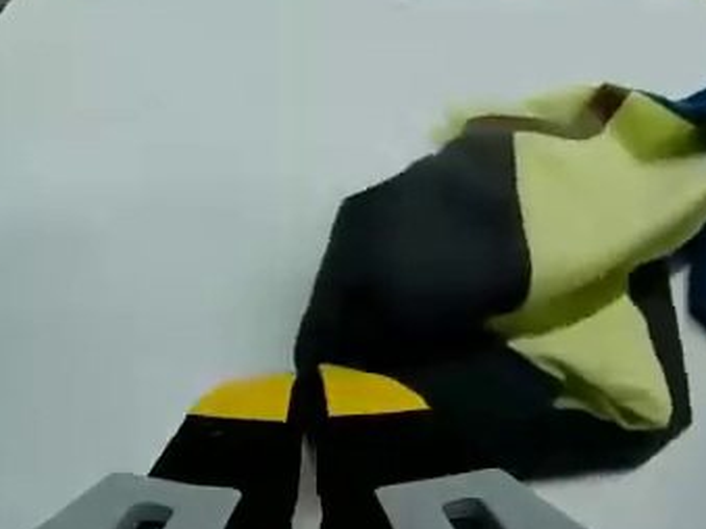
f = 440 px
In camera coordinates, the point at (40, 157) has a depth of 22.2 centimeters.
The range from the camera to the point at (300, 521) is 14.2 centimeters.
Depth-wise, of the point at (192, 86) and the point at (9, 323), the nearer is the point at (9, 323).
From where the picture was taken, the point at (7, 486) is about 12.3 centimeters away.
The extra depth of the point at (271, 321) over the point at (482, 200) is 2.7 centimeters.
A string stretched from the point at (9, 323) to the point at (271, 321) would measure 12.8 centimeters.
